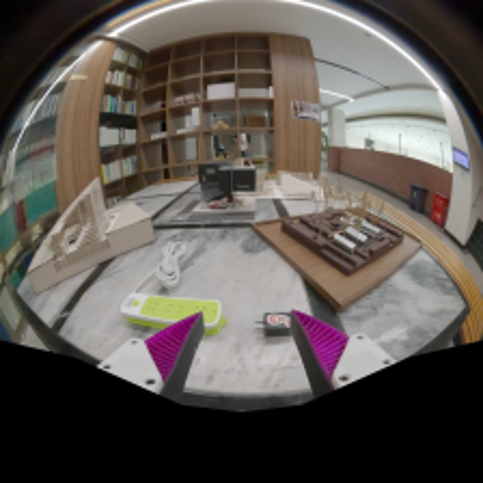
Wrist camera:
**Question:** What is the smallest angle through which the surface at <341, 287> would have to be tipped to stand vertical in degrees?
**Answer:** 90

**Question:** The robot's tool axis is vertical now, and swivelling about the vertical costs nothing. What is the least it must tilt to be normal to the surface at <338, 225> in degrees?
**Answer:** 1

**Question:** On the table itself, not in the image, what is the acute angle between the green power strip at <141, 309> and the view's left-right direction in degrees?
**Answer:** 1

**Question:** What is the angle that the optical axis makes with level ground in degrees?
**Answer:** 28

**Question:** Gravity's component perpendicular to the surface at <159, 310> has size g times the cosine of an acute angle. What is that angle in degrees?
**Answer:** 1

